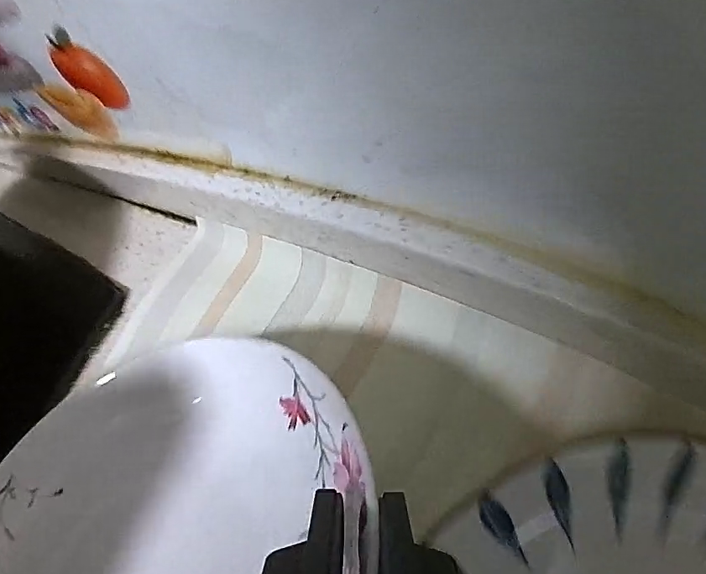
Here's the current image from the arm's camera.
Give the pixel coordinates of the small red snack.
I can't tell, because I don't see any small red snack.

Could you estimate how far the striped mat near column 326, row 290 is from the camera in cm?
23.3 cm

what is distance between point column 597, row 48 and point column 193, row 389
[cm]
17.4 cm

